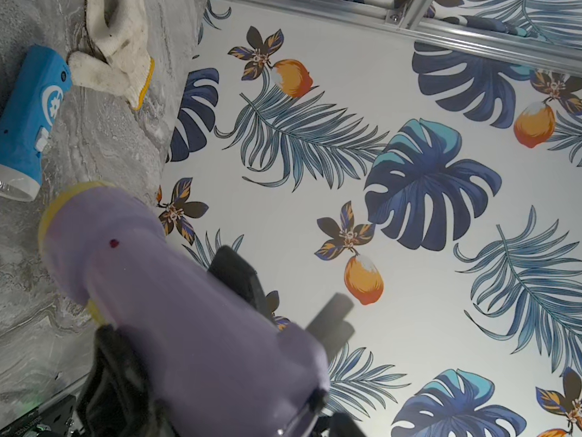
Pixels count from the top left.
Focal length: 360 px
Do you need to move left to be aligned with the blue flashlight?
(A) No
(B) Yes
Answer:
(B)
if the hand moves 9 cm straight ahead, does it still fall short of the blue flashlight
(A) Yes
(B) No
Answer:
(A)
